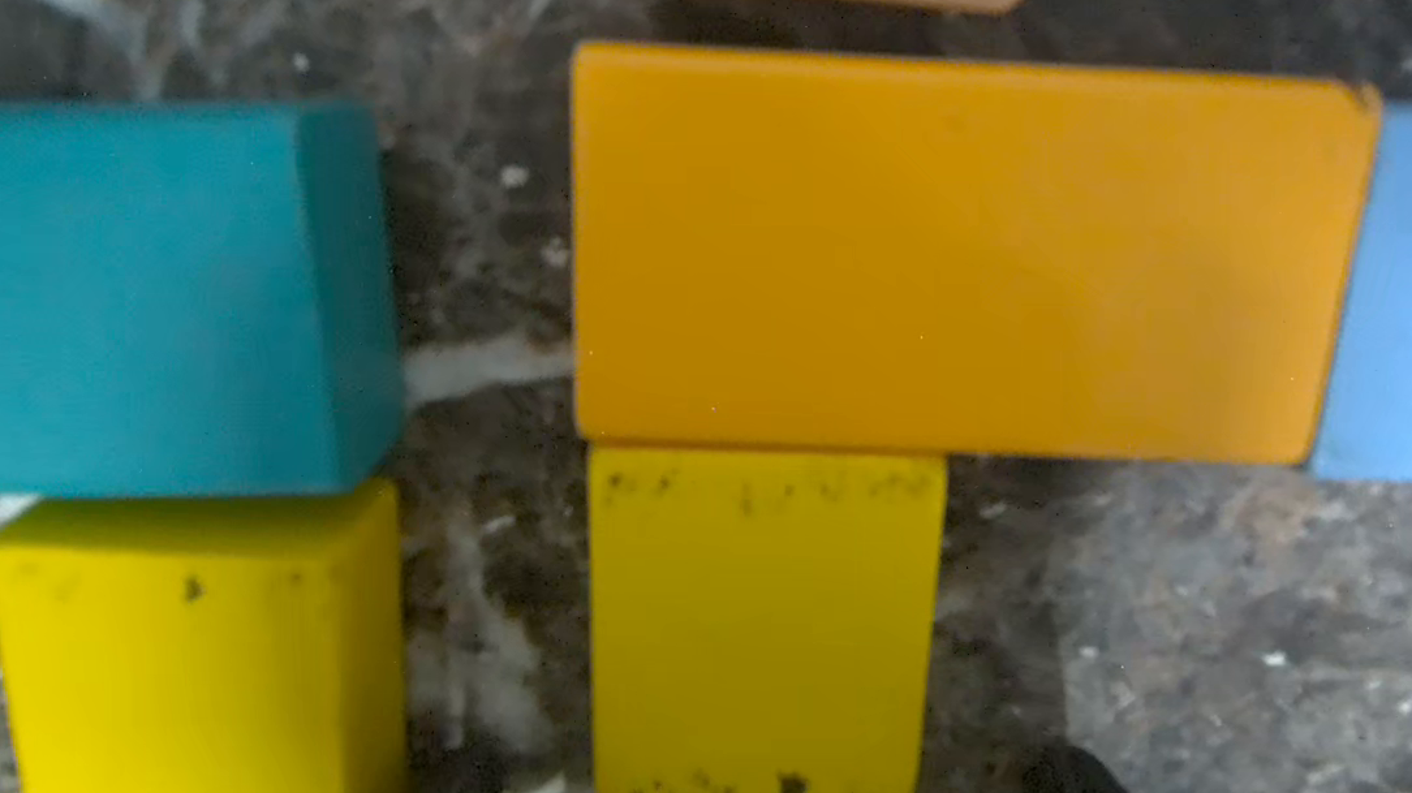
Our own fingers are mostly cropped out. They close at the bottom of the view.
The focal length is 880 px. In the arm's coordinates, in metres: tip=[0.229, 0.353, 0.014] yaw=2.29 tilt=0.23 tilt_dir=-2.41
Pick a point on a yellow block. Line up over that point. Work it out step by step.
Yellow block: pixel (765, 624)
Going straight down, the gripper lands at: (764, 780)
Error right in the picture: about 0.000 m
Error up in the picture: about 0.027 m
Picture right, in the arm's axes = (cos(yaw), sin(yaw)) = (cos(2.29), sin(2.29)) = (-0.659, 0.752)
Picture up, in the arm's axes = (-sin(yaw), cos(yaw)) = (-0.752, -0.659)
Move = error right * picture right + error up * picture up = 0.000 * (-0.659, 0.752) + 0.027 * (-0.752, -0.659) = (-0.020, -0.018) m
New position = tip + move = (0.229, 0.353) + (-0.020, -0.018) = (0.209, 0.335) m
Distance to move = sqrt((-0.020)^2 + (-0.018)^2) = 0.027 m
Lined up to begin with (within 0.02 m)? 0.027 >= 0.02, so no
